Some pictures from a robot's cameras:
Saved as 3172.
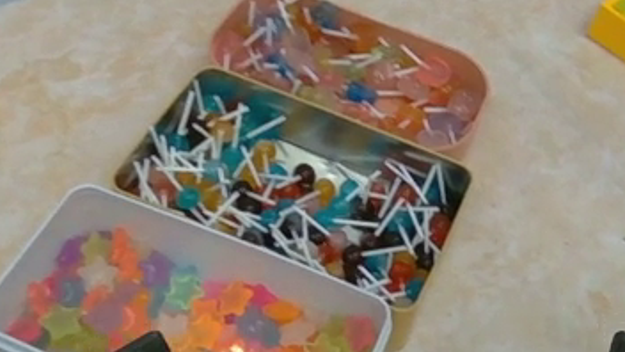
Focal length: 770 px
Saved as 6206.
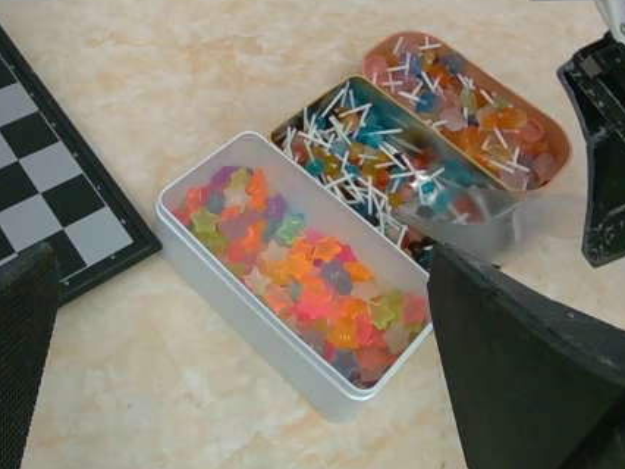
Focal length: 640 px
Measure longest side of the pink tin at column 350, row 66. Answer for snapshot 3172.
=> Probably 185 millimetres.
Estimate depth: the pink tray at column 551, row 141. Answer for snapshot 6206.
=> It's roughly 539 millimetres from the lens.
